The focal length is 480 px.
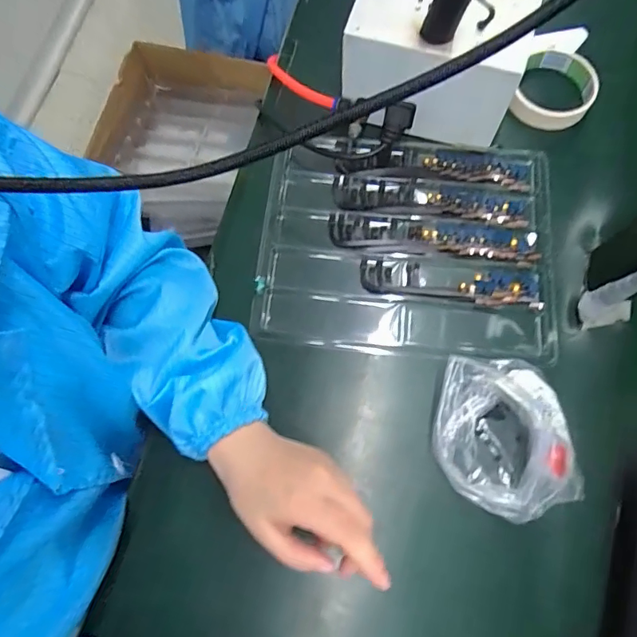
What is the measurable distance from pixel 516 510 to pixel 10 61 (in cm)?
65.5

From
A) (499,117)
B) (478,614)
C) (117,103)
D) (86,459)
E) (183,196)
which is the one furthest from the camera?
(117,103)

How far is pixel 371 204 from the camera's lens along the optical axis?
1.535ft

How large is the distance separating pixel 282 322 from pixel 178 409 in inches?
5.16

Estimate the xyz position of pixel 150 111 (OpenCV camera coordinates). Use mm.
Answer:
(-297, -366, 838)

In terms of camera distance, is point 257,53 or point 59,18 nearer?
point 59,18

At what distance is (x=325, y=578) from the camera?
1.257 ft

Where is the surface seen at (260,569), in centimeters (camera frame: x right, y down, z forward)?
(-4.7, 20.6, 39.0)

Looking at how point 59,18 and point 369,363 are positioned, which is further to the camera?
point 59,18

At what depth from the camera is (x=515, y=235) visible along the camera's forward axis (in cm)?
45.6

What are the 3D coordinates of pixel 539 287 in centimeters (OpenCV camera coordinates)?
(20.3, -2.8, 43.7)

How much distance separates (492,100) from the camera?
0.427m

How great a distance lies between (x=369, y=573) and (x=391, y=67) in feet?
1.335

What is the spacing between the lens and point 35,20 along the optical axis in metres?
0.477

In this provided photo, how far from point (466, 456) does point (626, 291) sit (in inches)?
7.18

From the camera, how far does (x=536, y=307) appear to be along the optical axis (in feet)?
1.415

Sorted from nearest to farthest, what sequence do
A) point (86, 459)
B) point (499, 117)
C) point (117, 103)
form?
point (86, 459)
point (499, 117)
point (117, 103)

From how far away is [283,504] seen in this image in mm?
307

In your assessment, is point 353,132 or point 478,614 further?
point 353,132

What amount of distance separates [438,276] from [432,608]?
275 mm

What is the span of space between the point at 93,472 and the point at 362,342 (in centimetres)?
23.4

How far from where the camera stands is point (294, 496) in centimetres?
30.6

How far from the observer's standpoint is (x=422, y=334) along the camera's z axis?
0.438 m
